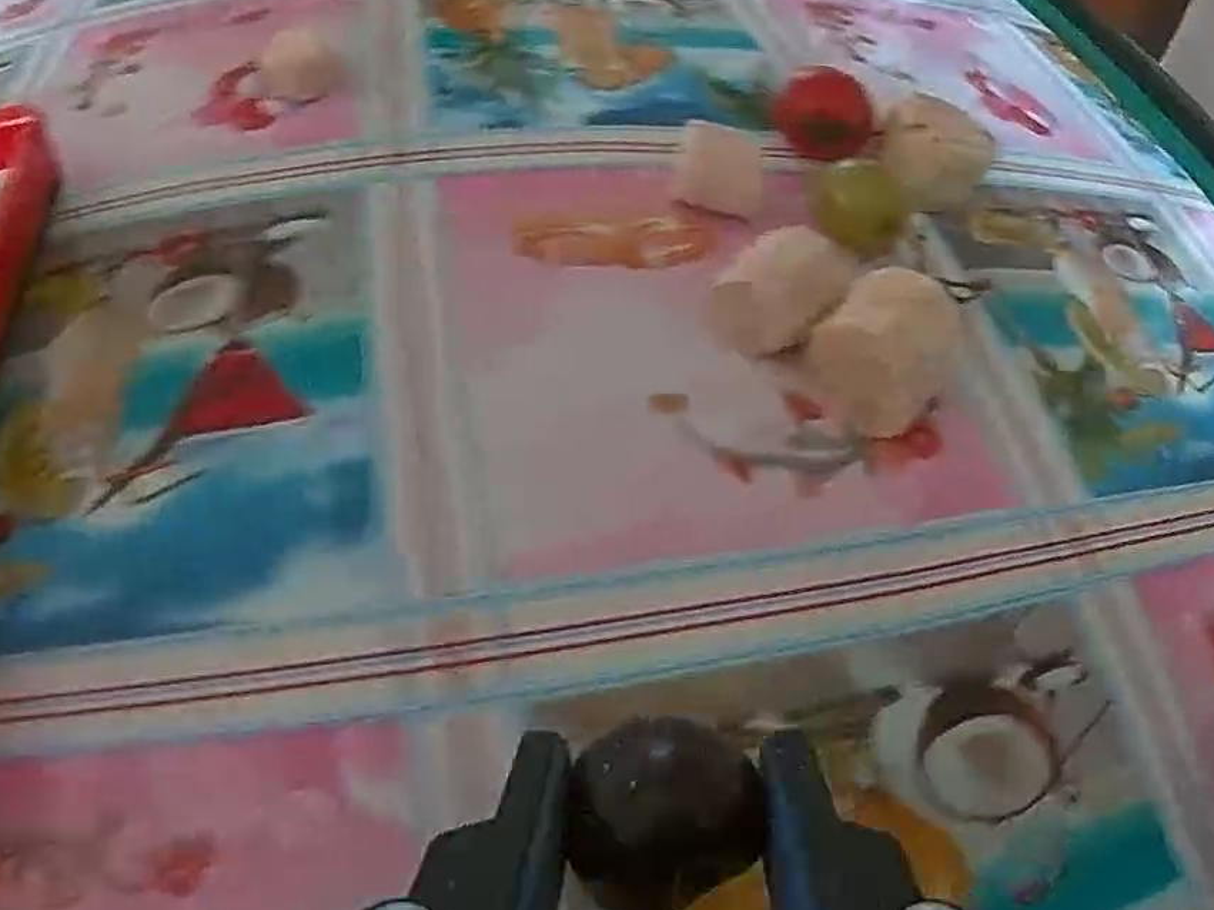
- How long is the beige peeled fruit chunk at <786, 280>? Roughly is fine. Reply in plain English.
- I make the beige peeled fruit chunk at <786, 280> about 35 mm.
- What's the minimum gripper opening that fits around the beige peeled fruit chunk at <786, 280>? Roughly is fine. Reply in plain English.
- It measures about 23 mm.
- How much distance separates the camera from the pale fruit chunk at <723, 164>? Roughly is fine. Reply in plain English.
- Roughly 213 mm.
